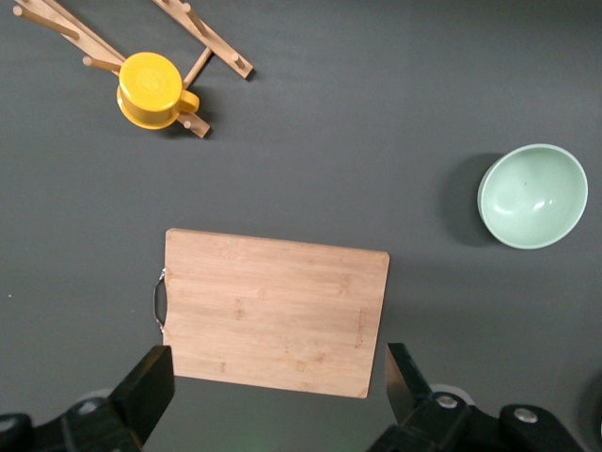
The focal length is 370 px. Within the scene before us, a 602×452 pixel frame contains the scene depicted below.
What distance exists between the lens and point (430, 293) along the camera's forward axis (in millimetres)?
548

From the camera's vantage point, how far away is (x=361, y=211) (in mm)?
529

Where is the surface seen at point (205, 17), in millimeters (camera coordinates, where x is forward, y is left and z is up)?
(488, 133, 287)

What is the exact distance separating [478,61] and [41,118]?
2.024ft

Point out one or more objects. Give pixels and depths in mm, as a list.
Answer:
- board (273,311): 553 mm

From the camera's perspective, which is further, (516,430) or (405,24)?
(405,24)

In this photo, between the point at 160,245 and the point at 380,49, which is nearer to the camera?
the point at 380,49

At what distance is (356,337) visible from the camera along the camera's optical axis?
0.555 meters

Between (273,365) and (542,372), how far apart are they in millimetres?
422

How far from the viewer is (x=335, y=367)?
1.862 feet

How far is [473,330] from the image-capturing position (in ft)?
1.828

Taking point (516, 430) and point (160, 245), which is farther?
point (160, 245)

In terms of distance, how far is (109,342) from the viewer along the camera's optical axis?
586 mm

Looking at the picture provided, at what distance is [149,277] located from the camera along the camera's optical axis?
562mm

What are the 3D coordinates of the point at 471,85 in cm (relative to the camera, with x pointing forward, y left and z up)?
(49.1, -22.8, 19.6)

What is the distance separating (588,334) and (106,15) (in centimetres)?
83.7

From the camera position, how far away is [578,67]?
481mm

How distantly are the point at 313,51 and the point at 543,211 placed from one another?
0.386 m
